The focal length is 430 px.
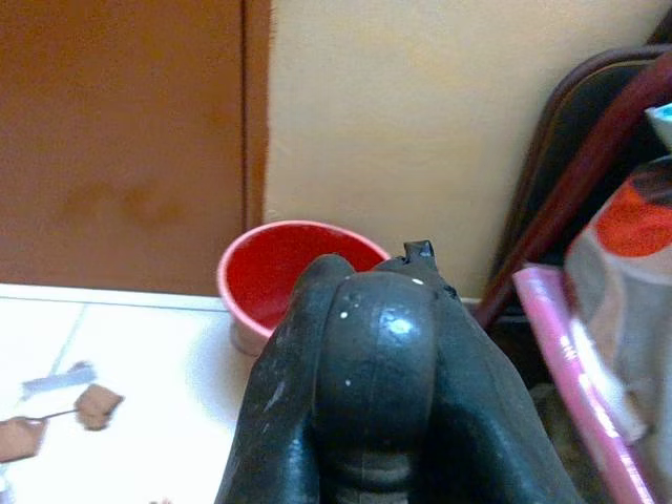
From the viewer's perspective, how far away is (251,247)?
0.767 metres

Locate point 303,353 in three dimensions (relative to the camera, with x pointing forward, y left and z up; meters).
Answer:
(0.061, 0.005, -0.015)

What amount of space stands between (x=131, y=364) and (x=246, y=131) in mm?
520

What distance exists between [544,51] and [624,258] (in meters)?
0.307

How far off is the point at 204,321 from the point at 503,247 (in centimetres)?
63.9

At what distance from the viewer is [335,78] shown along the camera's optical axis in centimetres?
63.6

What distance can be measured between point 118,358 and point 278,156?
0.524m

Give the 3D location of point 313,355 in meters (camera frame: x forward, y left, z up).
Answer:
(0.060, 0.003, -0.015)

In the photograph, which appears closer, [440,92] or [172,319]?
[440,92]

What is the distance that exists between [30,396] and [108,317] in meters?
0.197

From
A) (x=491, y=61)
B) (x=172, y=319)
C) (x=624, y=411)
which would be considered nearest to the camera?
(x=624, y=411)

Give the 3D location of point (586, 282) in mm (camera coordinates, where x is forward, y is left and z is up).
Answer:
(609, -358, -53)

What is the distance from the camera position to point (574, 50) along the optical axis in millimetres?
601

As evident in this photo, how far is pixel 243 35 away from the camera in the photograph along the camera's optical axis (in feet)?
1.963

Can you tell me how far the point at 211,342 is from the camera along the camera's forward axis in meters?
0.902

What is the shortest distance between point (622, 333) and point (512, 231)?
0.842 ft

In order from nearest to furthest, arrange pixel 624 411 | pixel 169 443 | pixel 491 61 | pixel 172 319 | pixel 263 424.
1. pixel 263 424
2. pixel 624 411
3. pixel 491 61
4. pixel 169 443
5. pixel 172 319

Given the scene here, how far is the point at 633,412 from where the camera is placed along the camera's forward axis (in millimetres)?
514

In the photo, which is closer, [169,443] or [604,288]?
[604,288]

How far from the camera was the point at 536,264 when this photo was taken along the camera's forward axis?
691 millimetres

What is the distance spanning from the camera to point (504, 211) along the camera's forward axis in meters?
0.795

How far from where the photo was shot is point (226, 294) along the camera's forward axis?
66.1cm
